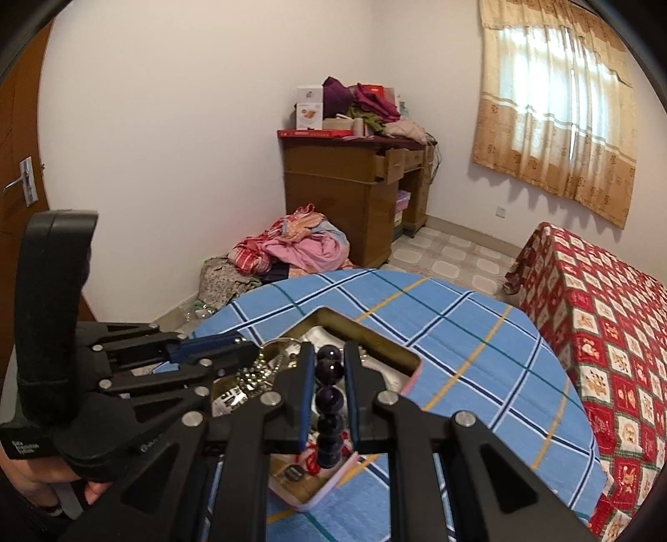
**Question:** ok so point (199,407) and point (204,83), which one is further away from the camera in this shot
Reply in plain English.
**Answer:** Point (204,83), by depth.

**Question:** As seen in the photo, which lies farther from the camera: point (430,325) or point (540,214)? Reply in plain English.
**Answer:** That would be point (540,214).

**Question:** Which one is more in the foreground, point (421,123) or point (372,272)? Reply in plain English.
**Answer:** Point (372,272) is closest.

**Question:** How far apart, point to point, are point (160,252) and point (199,407)? Reply in plain English.
**Answer:** That's roughly 110.9cm.

**Question:** Estimate the camera's range to point (160,252). Reply in plain English.
**Answer:** It's roughly 95.9cm from the lens.

